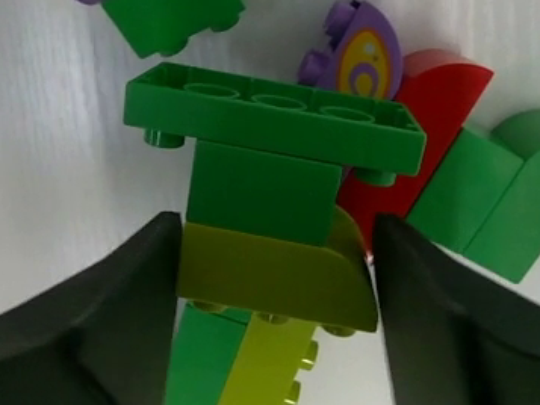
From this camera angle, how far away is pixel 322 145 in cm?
12.3

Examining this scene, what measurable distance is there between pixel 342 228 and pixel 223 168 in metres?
0.033

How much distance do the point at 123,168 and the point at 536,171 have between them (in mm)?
125

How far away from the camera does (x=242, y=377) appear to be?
0.603 ft

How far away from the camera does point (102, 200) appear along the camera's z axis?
0.655ft

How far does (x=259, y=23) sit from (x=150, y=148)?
53 mm

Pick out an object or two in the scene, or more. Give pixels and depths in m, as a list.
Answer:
- lime brick (276, 283): 0.134 m
- green plate (276, 117): 0.122 m

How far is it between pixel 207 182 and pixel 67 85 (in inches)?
3.26

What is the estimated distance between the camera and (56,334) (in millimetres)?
80

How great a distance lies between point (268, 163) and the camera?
0.126 meters

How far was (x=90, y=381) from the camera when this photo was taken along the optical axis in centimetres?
8.4

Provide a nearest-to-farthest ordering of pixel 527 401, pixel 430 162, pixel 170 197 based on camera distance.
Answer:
pixel 527 401, pixel 430 162, pixel 170 197

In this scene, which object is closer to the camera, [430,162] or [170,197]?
[430,162]

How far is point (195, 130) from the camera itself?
0.409 ft

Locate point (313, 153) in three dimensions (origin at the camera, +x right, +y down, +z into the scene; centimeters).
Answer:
(0.9, -1.0, 12.4)

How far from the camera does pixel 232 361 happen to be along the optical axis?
0.182 meters

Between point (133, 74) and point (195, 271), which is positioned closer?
point (195, 271)

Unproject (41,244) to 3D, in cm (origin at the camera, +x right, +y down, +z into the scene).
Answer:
(-7.8, 1.4, 20.7)
